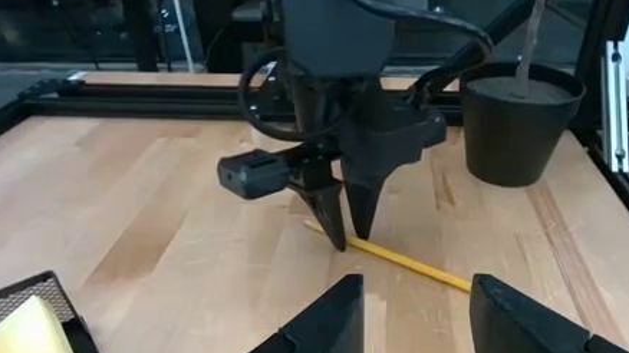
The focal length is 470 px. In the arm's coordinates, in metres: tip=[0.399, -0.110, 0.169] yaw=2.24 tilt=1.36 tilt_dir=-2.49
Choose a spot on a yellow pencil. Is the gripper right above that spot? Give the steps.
Yellow pencil: pixel (355, 241)
Spot straight below the gripper: below the picture
Error right in the picture ≈ -0.013 m
Error up in the picture ≈ 0.250 m
Picture right, in the arm's axes = (cos(yaw), sin(yaw)) = (cos(2.24), sin(2.24)) = (-0.620, 0.784)
Picture up, in the arm's axes = (-sin(yaw), cos(yaw)) = (-0.784, -0.620)
Move = error right × picture right + error up × picture up = -0.013 × (-0.620, 0.784) + 0.250 × (-0.784, -0.620) = (-0.188, -0.165) m
Target = tip + move = (0.399, -0.110) + (-0.188, -0.165) = (0.211, -0.275) m
Length of the move = √((-0.188)² + (-0.165)²) = 0.250 m
Lined up (within 0.02 m)? 0.250 ≥ 0.02, so no
